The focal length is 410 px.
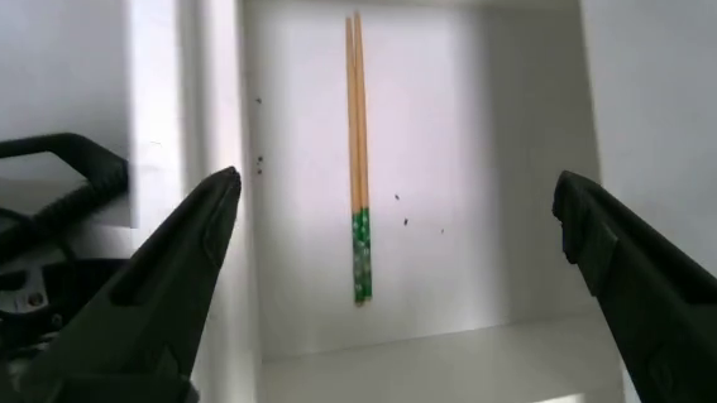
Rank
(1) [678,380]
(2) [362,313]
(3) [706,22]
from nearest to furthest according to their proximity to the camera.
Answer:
1. (1) [678,380]
2. (3) [706,22]
3. (2) [362,313]

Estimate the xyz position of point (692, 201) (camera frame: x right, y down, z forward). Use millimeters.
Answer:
(120, 0, 144)

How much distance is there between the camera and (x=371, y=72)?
33.8 centimetres

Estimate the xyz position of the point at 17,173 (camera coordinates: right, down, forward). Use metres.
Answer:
(-0.352, -0.029, 0.429)

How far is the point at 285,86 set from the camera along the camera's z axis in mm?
334

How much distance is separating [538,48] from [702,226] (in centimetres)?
27.0

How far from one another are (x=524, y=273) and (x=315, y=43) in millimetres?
260

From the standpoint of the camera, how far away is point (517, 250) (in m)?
0.348

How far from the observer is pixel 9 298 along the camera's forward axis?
42.8 centimetres

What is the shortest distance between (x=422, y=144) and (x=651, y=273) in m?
0.270

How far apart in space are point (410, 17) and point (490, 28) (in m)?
0.073

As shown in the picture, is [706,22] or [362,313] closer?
[706,22]

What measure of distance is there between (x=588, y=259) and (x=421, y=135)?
0.821 ft

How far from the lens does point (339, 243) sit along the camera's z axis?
0.328 meters

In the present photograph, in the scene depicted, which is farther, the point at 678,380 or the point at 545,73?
the point at 545,73

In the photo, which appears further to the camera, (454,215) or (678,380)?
(454,215)

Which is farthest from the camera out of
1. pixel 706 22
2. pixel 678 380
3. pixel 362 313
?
pixel 362 313

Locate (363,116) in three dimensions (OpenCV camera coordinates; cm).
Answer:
(0.3, -6.8, 33.4)

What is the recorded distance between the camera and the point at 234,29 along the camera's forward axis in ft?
0.642

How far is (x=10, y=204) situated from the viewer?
0.404 meters

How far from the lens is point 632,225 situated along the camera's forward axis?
0.091 metres

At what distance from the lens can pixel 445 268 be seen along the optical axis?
33.7cm

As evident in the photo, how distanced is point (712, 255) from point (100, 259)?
1.606 feet
